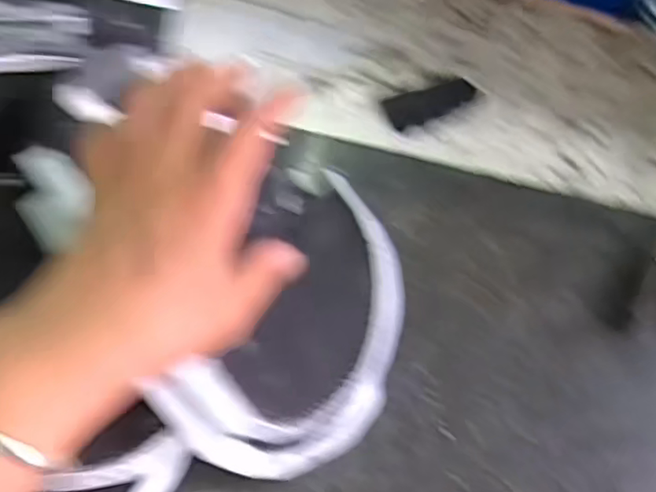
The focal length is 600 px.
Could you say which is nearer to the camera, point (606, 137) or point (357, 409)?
point (357, 409)

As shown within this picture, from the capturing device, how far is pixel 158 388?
285 mm

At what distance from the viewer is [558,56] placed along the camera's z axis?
61.1cm

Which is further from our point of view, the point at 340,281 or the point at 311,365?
the point at 340,281

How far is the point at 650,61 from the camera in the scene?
60.7 cm

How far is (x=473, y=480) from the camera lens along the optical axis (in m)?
0.380

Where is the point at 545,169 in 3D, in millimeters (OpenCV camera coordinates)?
(211, -74, 580)

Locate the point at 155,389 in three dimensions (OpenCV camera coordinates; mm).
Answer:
(-82, 68, 284)

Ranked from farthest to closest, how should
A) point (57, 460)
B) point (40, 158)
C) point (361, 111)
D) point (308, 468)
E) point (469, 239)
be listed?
1. point (361, 111)
2. point (469, 239)
3. point (308, 468)
4. point (40, 158)
5. point (57, 460)

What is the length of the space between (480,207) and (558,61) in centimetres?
22.0

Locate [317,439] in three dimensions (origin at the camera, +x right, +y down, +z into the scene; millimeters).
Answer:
(-6, 116, 358)

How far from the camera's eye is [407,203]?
0.496m

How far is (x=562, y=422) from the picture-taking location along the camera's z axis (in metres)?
0.414

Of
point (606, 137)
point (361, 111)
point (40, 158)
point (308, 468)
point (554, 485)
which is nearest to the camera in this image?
point (40, 158)

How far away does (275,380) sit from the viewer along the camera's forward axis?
1.092 feet

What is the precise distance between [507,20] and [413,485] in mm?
472

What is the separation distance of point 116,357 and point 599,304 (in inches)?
14.99

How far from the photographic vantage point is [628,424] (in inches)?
16.43

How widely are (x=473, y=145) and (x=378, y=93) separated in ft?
0.359

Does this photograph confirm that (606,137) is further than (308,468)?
Yes

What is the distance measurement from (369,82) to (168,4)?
0.234 meters

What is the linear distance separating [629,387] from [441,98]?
0.324 metres

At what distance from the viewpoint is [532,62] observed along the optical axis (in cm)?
62.2
